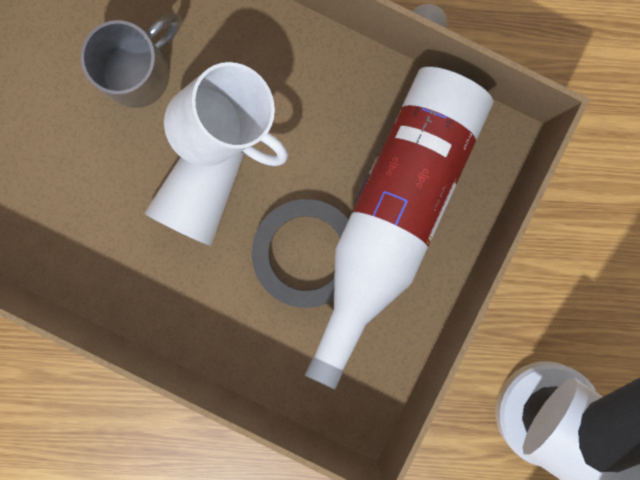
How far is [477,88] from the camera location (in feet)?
3.221

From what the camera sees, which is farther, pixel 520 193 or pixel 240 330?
pixel 240 330

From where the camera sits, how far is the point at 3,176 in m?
1.123

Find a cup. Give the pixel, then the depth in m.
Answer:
(195, 197), 1.054 m

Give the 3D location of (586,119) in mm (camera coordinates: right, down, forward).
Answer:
(276, -125, 1126)

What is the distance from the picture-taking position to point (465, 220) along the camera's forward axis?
1123mm

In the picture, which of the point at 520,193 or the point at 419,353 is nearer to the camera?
the point at 520,193

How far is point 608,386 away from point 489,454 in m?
0.142

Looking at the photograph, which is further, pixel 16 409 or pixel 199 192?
pixel 16 409

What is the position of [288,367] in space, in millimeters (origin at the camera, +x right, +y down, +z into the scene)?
(-32, 132, 1122)

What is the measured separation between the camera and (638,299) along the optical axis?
1.125 metres

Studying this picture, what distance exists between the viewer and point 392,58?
112.4 cm

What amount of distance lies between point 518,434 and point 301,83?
16.51 inches

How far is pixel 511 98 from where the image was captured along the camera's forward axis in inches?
42.50

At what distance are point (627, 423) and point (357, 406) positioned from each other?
1.166 ft

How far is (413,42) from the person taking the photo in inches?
41.20

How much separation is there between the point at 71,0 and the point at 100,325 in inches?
13.28

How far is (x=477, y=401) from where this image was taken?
3.689ft

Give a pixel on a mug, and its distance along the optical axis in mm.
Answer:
[225, 116], 1061 mm
